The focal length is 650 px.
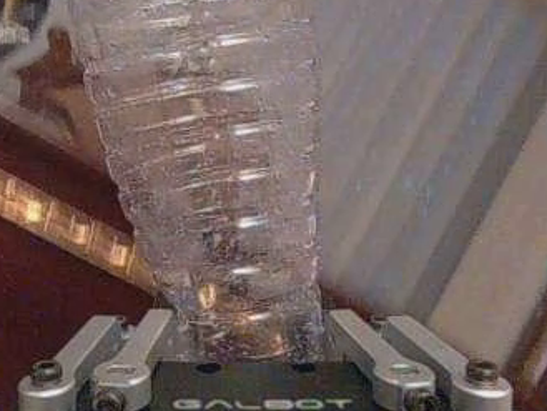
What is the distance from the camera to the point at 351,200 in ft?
8.728

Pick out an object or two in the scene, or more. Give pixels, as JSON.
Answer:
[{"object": "crinkly bottle", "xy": [192, 70]}]

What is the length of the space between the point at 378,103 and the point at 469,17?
0.520 m

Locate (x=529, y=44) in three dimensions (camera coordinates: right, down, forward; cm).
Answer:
(104.3, -66.5, 272.5)

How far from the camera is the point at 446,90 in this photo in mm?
2696

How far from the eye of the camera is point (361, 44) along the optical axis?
2617 mm

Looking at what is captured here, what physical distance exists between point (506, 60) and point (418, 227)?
770 mm

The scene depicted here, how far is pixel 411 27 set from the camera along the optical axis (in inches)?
104.52

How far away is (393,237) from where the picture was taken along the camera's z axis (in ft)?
8.854

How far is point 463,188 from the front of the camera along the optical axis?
2.715 metres

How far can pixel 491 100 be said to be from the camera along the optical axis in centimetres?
271.9

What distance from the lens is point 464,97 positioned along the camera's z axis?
2.702m

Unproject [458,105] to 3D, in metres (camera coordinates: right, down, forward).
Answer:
(0.744, -0.410, 2.702)
